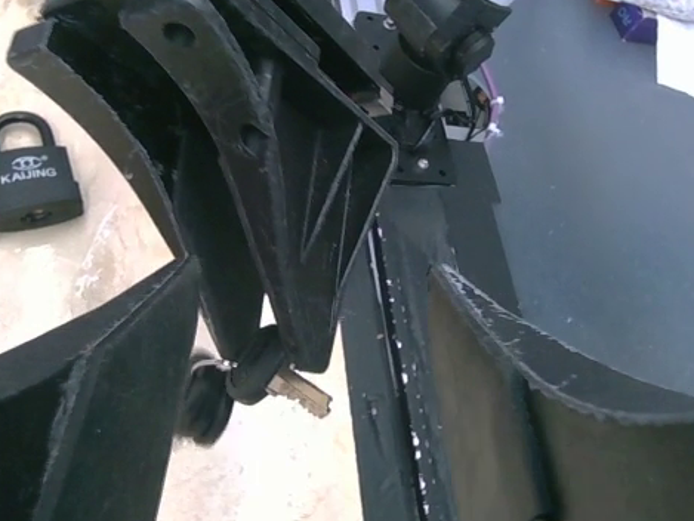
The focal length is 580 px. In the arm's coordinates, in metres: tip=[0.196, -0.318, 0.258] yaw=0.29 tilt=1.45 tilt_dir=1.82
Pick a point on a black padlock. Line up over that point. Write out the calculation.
Black padlock: at (30, 176)
Going straight down, the gripper lands at: (284, 318)
Gap right in the image ~ -0.134 m
Gap up in the image ~ 0.146 m
Image right, in the arm's axes = (cos(yaw), sin(yaw)) = (cos(0.29), sin(0.29)) = (0.958, 0.286)
Image up, in the arm's axes = (-sin(yaw), cos(yaw)) = (-0.286, 0.958)
Move = gap right * image right + gap up * image up = -0.134 * (0.958, 0.286) + 0.146 * (-0.286, 0.958) = (-0.170, 0.102) m
New position = tip + move = (0.196, -0.318) + (-0.170, 0.102) = (0.026, -0.216) m
Length of the move = sqrt((-0.170)**2 + 0.102**2) = 0.198 m
Already lined up (within 0.02 m)? 0.198 >= 0.02, so no
